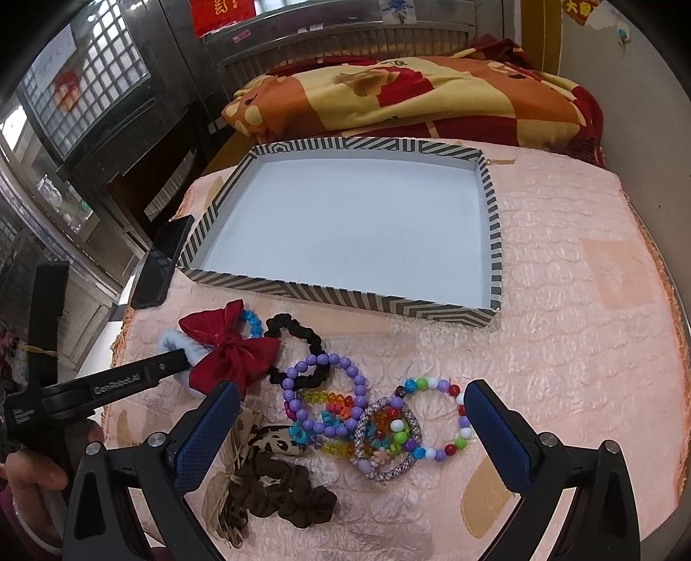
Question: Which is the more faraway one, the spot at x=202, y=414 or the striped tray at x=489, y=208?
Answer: The striped tray at x=489, y=208

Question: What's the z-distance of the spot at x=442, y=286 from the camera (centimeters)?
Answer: About 22.8 centimeters

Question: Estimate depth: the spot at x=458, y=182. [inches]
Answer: About 11.3 inches

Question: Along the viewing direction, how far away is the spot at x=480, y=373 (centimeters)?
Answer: About 19.0 centimeters

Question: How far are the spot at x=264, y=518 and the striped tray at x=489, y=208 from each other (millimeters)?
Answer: About 355 millimeters

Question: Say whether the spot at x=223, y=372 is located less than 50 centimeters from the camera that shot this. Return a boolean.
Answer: True

